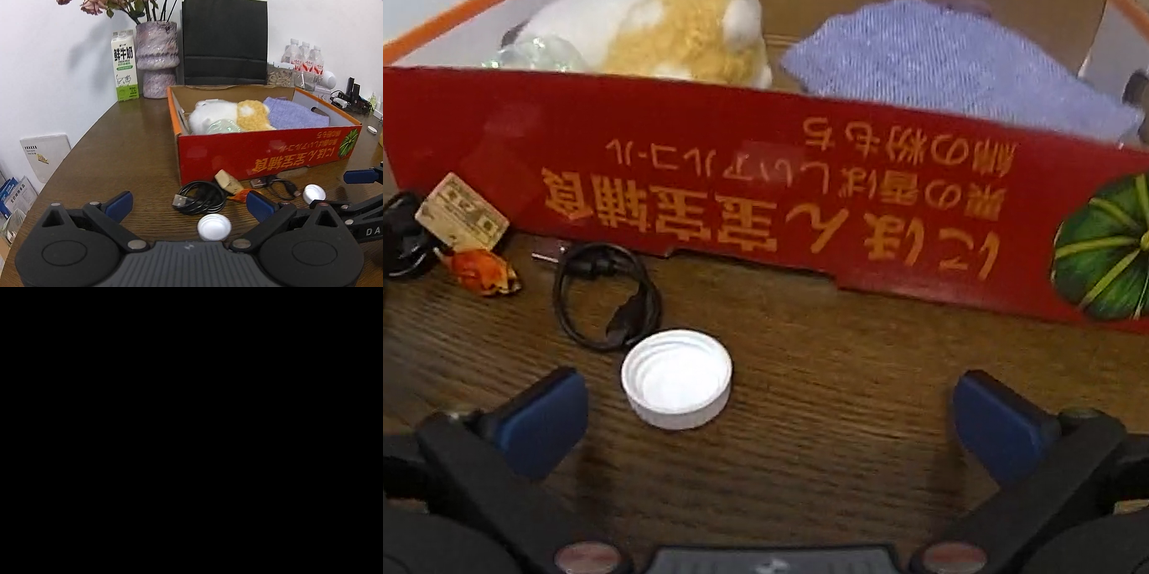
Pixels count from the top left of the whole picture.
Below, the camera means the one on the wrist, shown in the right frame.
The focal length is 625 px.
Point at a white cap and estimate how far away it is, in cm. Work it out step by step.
Position in the image: (678, 379)
Edges: (620, 380), (731, 380)
Apparent size = 731 - 620 = 111 px
True size: about 3.1 cm
Distance = focal length * true size / apparent size = 625 * 3.1 / 111 = 17.5 cm
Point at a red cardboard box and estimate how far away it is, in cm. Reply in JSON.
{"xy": [823, 193], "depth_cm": 18.5}
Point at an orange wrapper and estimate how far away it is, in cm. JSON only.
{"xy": [487, 271], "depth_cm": 19.8}
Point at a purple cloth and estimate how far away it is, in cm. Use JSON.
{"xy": [949, 67], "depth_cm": 25.8}
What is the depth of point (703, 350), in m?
0.174
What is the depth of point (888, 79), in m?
0.260
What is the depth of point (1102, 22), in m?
0.330
